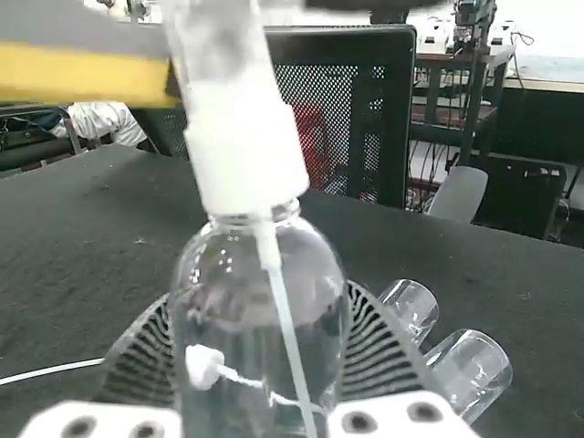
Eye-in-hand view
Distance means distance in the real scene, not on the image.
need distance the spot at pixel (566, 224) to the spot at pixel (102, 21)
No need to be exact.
206 cm.
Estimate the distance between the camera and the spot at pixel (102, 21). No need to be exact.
9 cm.
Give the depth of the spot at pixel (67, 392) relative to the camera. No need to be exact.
26 cm.
